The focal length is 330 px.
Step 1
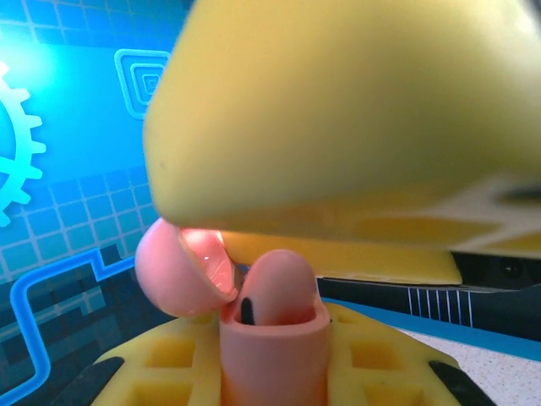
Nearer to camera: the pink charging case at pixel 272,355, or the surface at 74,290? Out of the pink charging case at pixel 272,355 and the surface at 74,290, closest to the camera is the pink charging case at pixel 272,355.
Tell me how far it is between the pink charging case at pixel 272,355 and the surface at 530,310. In the real scene, the pink charging case at pixel 272,355 and the surface at 530,310 are separated by 66.4 cm, point to point.
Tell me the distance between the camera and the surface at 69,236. The distance from the camera to the surface at 69,236 is 47.2 cm.
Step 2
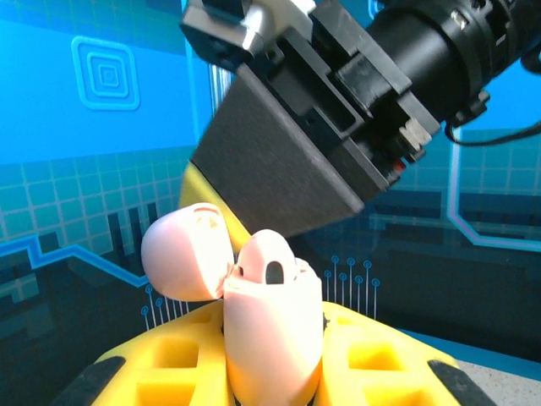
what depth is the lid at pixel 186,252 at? The lid at pixel 186,252 sits 7.0 cm from the camera.
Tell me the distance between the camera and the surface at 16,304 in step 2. Judging by eye, the surface at 16,304 in step 2 is 47.0 cm from the camera.
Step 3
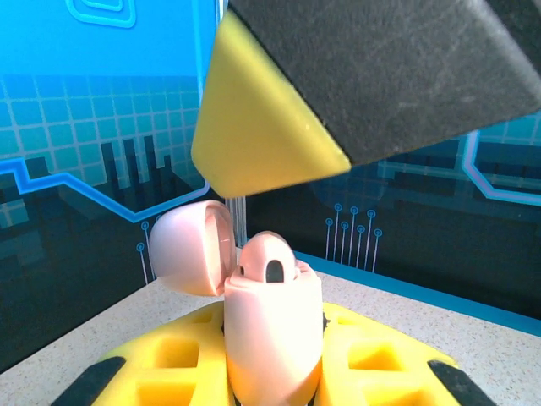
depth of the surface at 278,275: Along the camera's viewing axis, the surface at 278,275 is 6.3 cm out.
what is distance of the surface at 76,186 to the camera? The depth of the surface at 76,186 is 52.3 cm.
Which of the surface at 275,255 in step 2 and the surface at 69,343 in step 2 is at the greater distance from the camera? Comparing how far the surface at 275,255 in step 2 and the surface at 69,343 in step 2 are from the camera, the farther is the surface at 69,343 in step 2.
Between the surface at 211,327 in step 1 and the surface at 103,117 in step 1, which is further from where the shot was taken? Comparing how far the surface at 103,117 in step 1 and the surface at 211,327 in step 1 are from the camera, the farther is the surface at 103,117 in step 1.
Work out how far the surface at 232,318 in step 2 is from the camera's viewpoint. The camera sees the surface at 232,318 in step 2 at a depth of 6.2 cm.
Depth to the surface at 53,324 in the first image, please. The camera is separated from the surface at 53,324 in the first image by 45.4 cm.
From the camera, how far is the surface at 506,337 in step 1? The z-distance from the camera to the surface at 506,337 in step 1 is 55.9 cm.
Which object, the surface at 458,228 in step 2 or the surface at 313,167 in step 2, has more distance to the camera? Of the surface at 458,228 in step 2 and the surface at 313,167 in step 2, the one sitting further away is the surface at 458,228 in step 2.
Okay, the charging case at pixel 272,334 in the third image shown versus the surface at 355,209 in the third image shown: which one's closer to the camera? Weighing the charging case at pixel 272,334 in the third image shown against the surface at 355,209 in the third image shown for camera distance, the nearer is the charging case at pixel 272,334 in the third image shown.
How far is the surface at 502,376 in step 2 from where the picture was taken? From where the picture was taken, the surface at 502,376 in step 2 is about 54.2 cm away.
